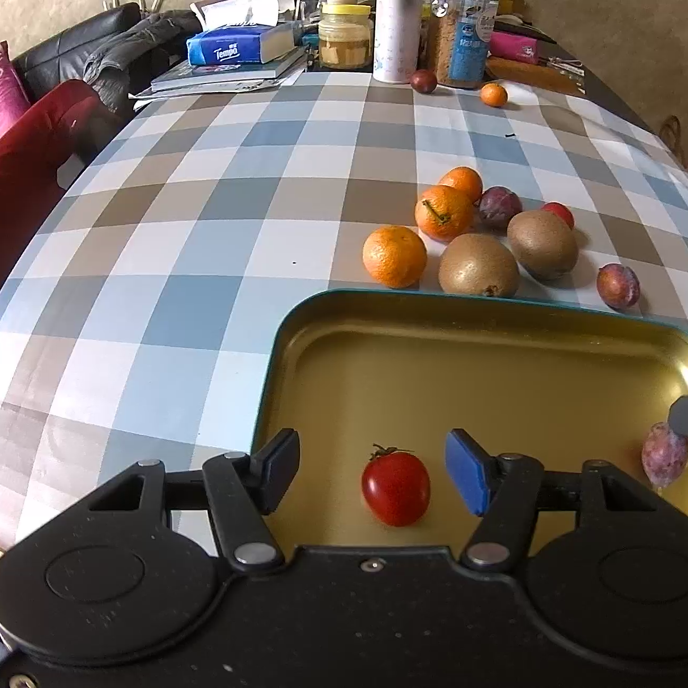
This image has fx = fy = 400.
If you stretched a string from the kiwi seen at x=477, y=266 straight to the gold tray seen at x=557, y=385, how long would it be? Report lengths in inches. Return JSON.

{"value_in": 4}

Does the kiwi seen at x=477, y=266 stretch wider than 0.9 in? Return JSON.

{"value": true}

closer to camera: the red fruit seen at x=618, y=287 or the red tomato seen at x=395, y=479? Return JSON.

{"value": "red tomato"}

